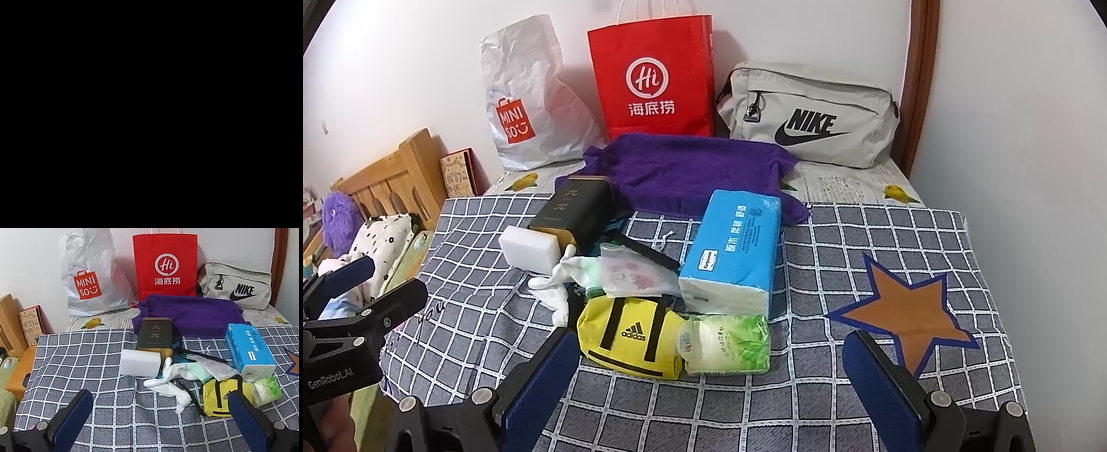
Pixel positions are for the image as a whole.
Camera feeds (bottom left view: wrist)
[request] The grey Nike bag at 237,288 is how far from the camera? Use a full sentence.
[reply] The grey Nike bag at 237,288 has a depth from the camera of 56.2 cm.
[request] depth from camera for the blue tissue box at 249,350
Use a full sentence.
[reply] Measured from the camera, the blue tissue box at 249,350 is 32.2 cm away.
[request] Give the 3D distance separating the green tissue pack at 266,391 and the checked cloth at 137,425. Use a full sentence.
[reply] The straight-line distance between the green tissue pack at 266,391 and the checked cloth at 137,425 is 26.4 cm.
